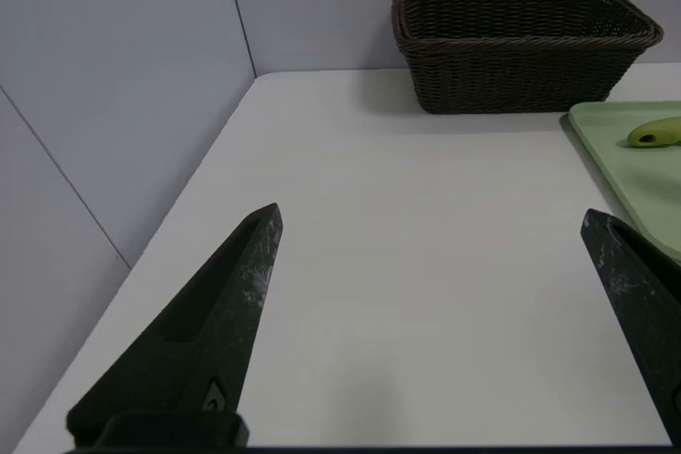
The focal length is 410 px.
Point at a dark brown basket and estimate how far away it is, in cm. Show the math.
Location: (505, 55)
Edges: (405, 56), (637, 56)
Apparent size = 637 − 405 = 232 px
True size ≈ 25.4 cm
Depth = focal length × true size ÷ apparent size = 410 × 25.4 ÷ 232 = 44.9 cm
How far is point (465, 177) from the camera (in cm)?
41.1
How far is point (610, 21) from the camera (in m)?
0.521
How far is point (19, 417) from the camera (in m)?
0.248
